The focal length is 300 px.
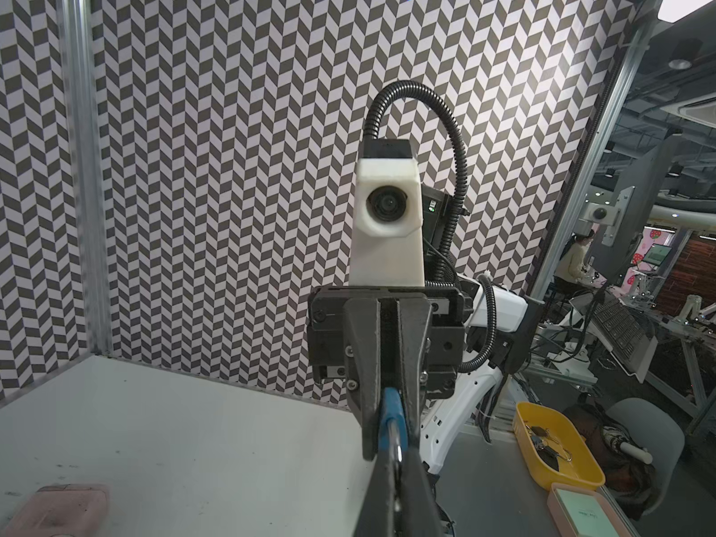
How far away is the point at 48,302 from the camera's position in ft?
2.25

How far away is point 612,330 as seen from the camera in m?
0.54

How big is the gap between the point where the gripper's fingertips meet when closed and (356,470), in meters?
0.60

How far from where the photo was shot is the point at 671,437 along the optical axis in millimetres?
768

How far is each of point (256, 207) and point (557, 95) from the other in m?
0.65

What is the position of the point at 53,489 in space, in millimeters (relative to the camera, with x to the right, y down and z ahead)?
(-407, 280, 432)

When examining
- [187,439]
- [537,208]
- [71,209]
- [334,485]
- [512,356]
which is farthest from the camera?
[71,209]

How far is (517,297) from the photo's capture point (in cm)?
43.9

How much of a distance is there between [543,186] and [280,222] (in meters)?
0.58

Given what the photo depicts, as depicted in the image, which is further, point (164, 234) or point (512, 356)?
point (164, 234)

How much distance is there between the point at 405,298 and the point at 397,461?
9.2cm

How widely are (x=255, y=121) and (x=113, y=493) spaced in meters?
0.65

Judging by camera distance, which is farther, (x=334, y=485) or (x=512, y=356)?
(x=334, y=485)

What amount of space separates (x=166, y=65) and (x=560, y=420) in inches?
46.20

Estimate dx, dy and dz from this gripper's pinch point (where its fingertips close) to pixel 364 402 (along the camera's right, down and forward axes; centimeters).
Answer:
(-0.7, -0.6, 3.4)

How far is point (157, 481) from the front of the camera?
0.51 meters

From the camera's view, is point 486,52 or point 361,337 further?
point 486,52

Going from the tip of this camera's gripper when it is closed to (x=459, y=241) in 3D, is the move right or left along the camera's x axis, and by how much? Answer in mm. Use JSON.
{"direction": "right", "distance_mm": 228}

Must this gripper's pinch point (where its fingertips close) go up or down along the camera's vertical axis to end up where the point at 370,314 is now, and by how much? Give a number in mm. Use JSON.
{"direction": "up", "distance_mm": 35}

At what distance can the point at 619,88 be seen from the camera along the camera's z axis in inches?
21.25

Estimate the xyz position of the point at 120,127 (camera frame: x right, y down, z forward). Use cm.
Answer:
(-46.8, -25.7, 68.7)

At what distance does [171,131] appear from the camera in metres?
0.68

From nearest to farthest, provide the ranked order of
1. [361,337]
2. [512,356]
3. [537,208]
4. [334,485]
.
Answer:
[361,337], [512,356], [334,485], [537,208]

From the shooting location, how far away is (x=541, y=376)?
1.07m

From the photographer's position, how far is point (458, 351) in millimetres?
182

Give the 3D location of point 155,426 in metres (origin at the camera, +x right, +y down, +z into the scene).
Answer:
(-0.387, 0.290, 0.606)

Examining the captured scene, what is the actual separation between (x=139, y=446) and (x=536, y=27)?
1.02m
